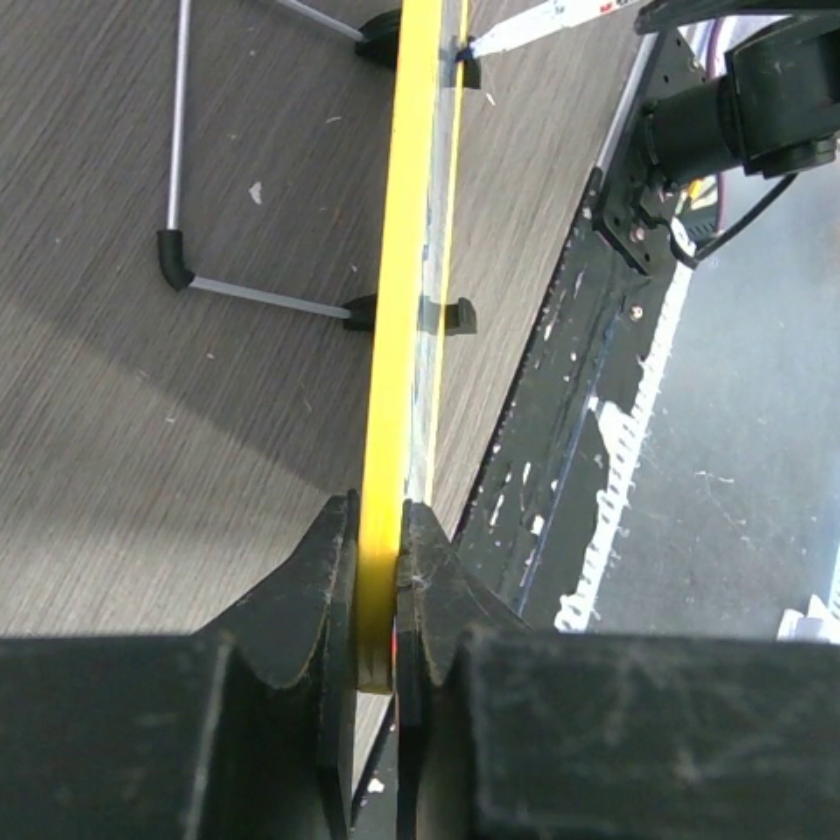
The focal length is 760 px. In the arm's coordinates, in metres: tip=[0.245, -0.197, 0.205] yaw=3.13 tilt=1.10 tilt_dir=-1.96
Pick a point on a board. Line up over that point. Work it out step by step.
Board: at (406, 371)
Going straight down, the gripper lands at: (90, 505)
Offset right in the image: about -0.017 m, after correcting for the viewing angle (in raw pixels, the point is right of the landing spot)
Offset up in the image: about 0.022 m
Image right, in the arm's axes = (cos(yaw), sin(yaw)) = (cos(3.13), sin(3.13)) = (-1.000, 0.012)
Image up, in the arm's axes = (-sin(yaw), cos(yaw)) = (-0.012, -1.000)
Move = offset right * image right + offset up * image up = -0.017 * (-1.000, 0.012) + 0.022 * (-0.012, -1.000) = (0.017, -0.022) m
New position = tip + move = (0.245, -0.197) + (0.017, -0.022) = (0.262, -0.219) m
Distance to move = sqrt(0.017^2 + (-0.022)^2) = 0.028 m
Lined up already (within 0.02 m)? 0.028 >= 0.02, so no
